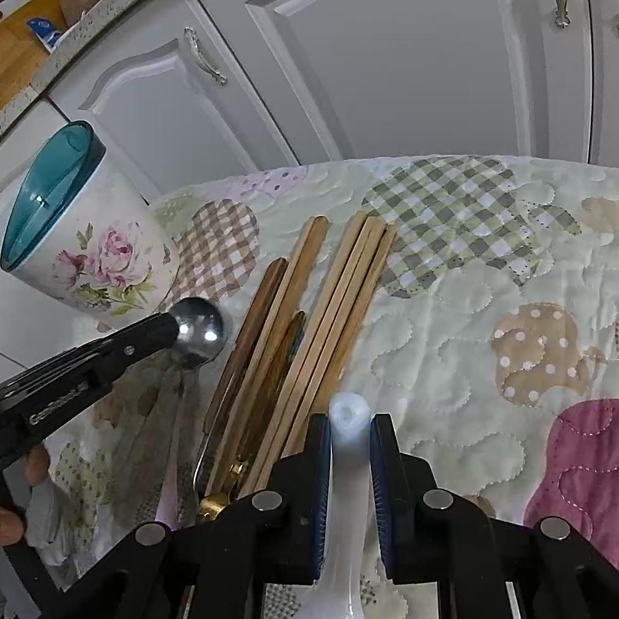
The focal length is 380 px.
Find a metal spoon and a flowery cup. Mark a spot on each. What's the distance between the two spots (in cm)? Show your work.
Metal spoon: pixel (202, 331), depth: about 21.4 cm
Flowery cup: pixel (86, 242), depth: about 20.2 cm
Gap in the image plane: about 10.2 cm
Depth gap = 21.4 - 20.2 = 1.2 cm
Total distance = sqrt(gap in the image plane^2 + depth gap^2) = sqrt(10.2^2 + 1.2^2) = 10.3 cm
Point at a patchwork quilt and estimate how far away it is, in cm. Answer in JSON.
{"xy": [586, 345], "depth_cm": 14.6}
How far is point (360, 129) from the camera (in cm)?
48.9
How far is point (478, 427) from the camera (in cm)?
15.0
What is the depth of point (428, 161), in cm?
23.4
